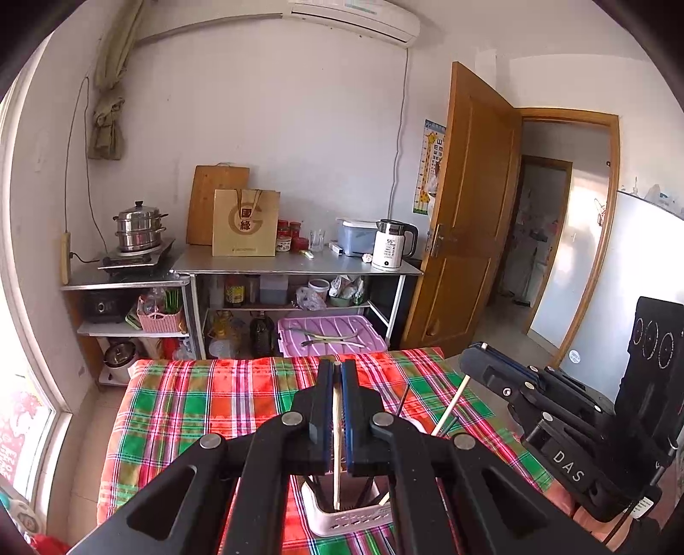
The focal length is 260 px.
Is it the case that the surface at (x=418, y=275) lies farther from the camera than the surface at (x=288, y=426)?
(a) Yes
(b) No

a

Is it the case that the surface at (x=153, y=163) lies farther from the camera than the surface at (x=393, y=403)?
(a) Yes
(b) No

a

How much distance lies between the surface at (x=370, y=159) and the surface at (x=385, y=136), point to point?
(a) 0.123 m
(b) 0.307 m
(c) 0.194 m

c

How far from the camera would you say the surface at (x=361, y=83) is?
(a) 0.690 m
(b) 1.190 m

b

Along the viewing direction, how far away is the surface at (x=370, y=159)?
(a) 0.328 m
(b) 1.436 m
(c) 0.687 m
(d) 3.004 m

b

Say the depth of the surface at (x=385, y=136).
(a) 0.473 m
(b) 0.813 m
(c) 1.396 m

c

